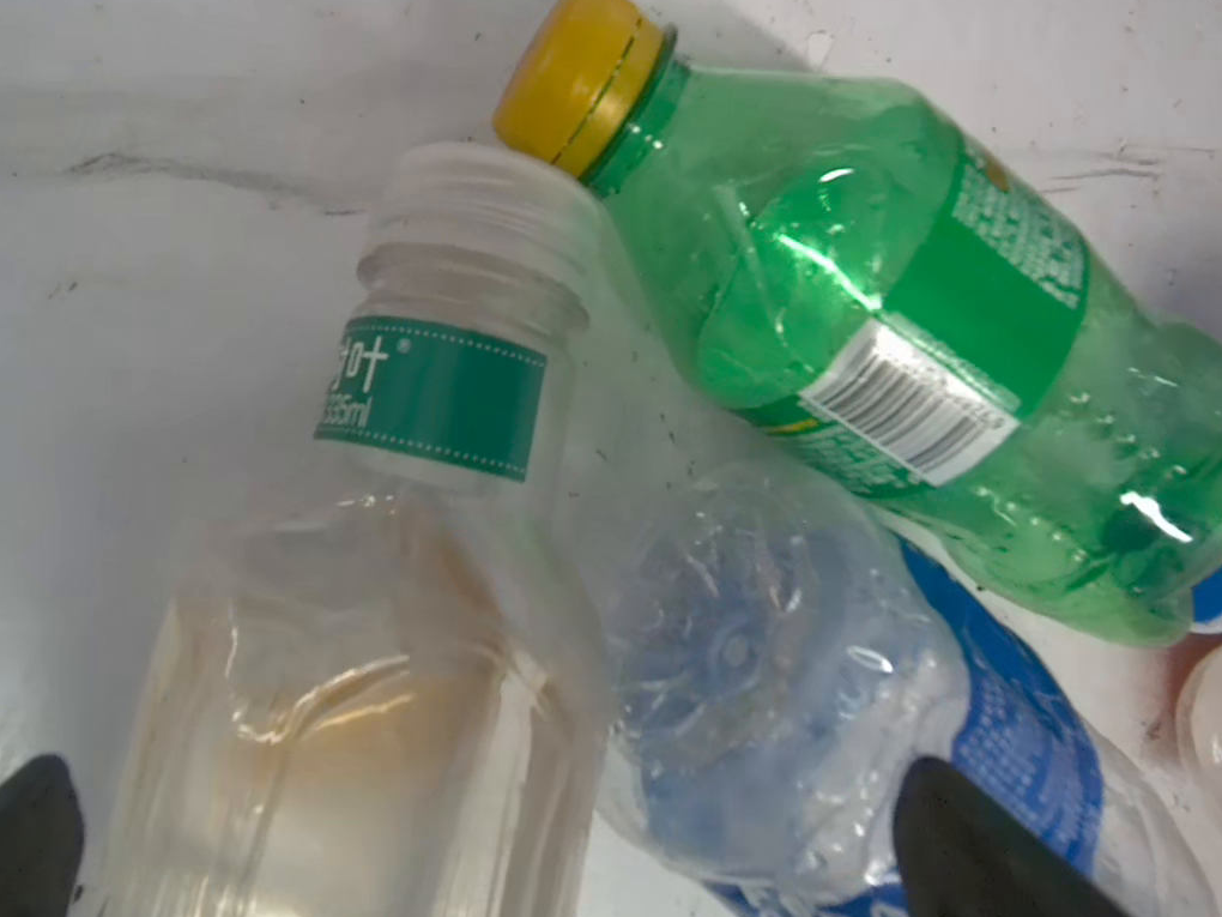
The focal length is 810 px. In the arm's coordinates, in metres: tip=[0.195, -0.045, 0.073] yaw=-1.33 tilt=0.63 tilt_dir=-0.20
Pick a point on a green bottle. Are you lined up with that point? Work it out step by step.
Green bottle: pixel (887, 305)
Spot straight below the gripper: (388, 667)
Offset right in the image: about 0.066 m
Offset up in the image: about 0.060 m
Image right, in the arm's axes = (cos(yaw), sin(yaw)) = (cos(-1.33), sin(-1.33)) = (0.238, -0.971)
Image up, in the arm's axes = (-sin(yaw), cos(yaw)) = (0.971, 0.238)
Move = offset right * image right + offset up * image up = 0.066 * (0.238, -0.971) + 0.060 * (0.971, 0.238) = (0.074, -0.050) m
Goal = tip + move = (0.195, -0.045) + (0.074, -0.050) = (0.269, -0.095) m
Distance to move = sqrt(0.074^2 + (-0.050)^2) = 0.089 m
Lined up (within 0.02 m)? 0.089 >= 0.02, so no
